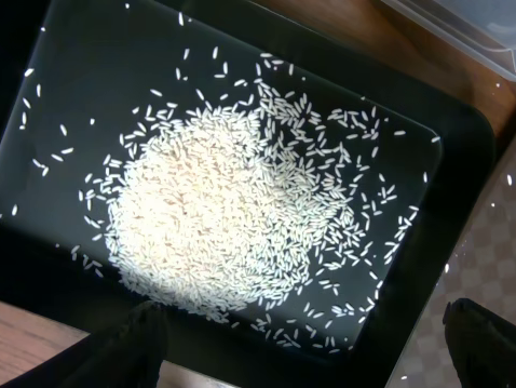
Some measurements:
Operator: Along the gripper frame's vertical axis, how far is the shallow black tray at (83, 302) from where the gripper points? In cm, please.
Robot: The up/down move of the end effector in its own frame that lines it up with the shallow black tray at (83, 302) is 7.1 cm down.
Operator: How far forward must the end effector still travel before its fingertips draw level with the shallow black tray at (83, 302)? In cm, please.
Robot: To be level with the shallow black tray at (83, 302), the gripper must still advance 8.1 cm.
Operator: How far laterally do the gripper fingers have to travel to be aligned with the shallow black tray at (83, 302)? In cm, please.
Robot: The left-right offset of the shallow black tray at (83, 302) with respect to the end effector is 12.6 cm left.
